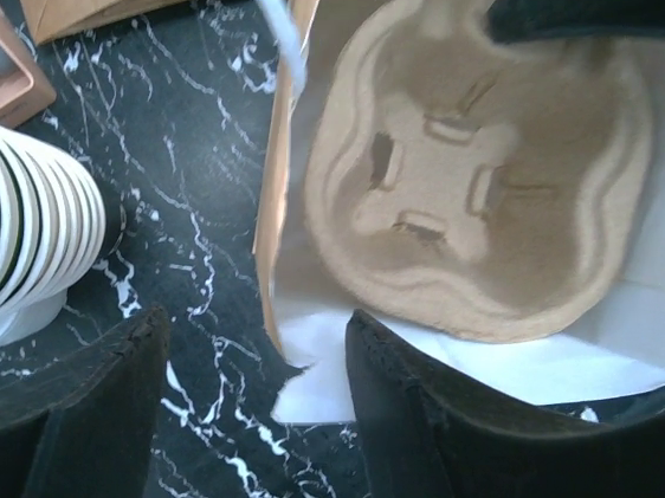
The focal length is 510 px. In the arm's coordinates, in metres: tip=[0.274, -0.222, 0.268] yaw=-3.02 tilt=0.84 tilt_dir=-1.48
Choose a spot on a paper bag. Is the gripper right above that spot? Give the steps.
Paper bag: pixel (639, 344)
Spot straight below the gripper: (249, 261)
Offset right in the image ≈ 0.131 m
Offset up in the image ≈ -0.015 m
Image right, in the arm's axes = (cos(yaw), sin(yaw)) = (cos(-3.02), sin(-3.02)) = (-0.993, -0.121)
Image up, in the arm's axes = (-sin(yaw), cos(yaw)) = (0.121, -0.993)
Move = offset right * image right + offset up * image up = 0.131 * (-0.993, -0.121) + (-0.015) * (0.121, -0.993) = (-0.132, -0.001) m
New position = tip + move = (0.274, -0.222) + (-0.132, -0.001) = (0.142, -0.223) m
Length of the move = sqrt((-0.132)^2 + (-0.001)^2) = 0.132 m
Lined up (within 0.02 m)? 0.132 >= 0.02, so no
